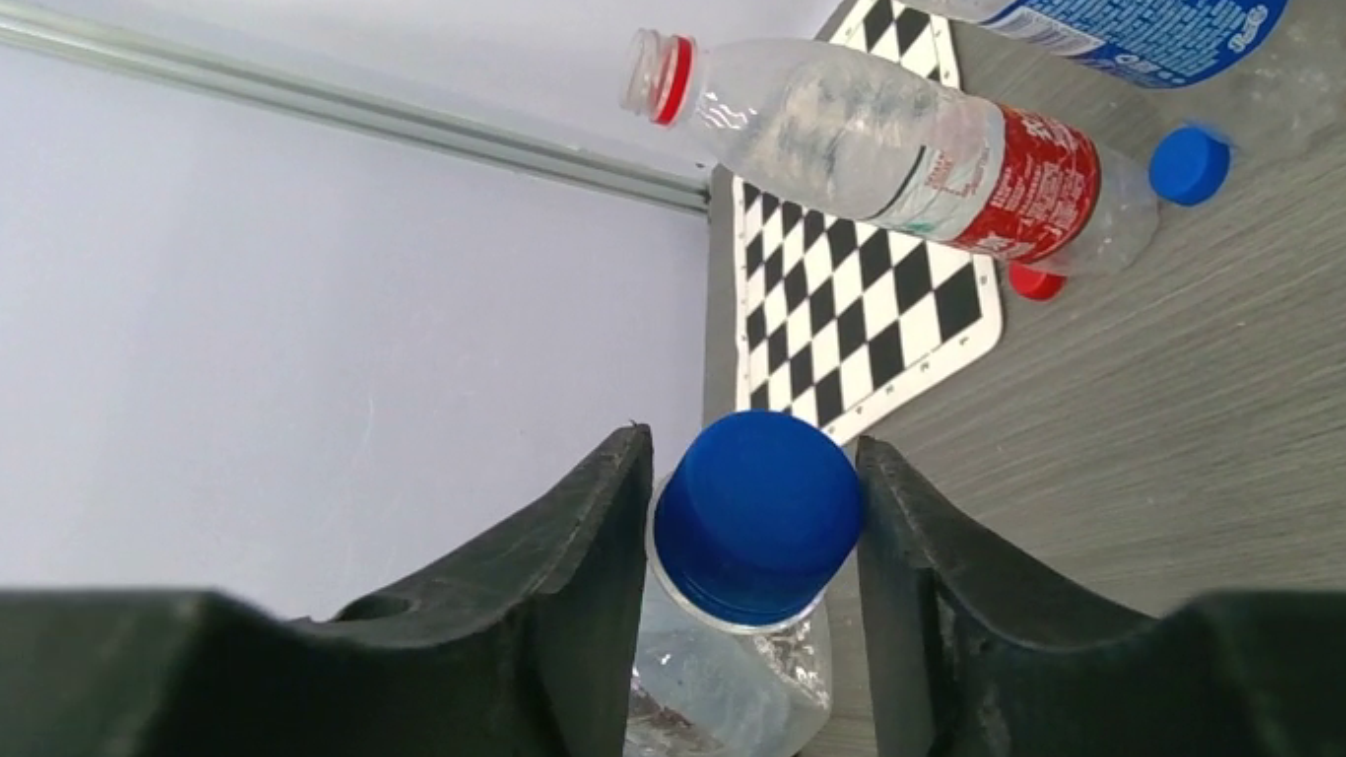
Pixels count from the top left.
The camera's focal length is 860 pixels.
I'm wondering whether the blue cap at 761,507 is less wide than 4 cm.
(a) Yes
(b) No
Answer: a
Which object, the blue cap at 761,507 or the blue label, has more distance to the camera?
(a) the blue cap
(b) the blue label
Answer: b
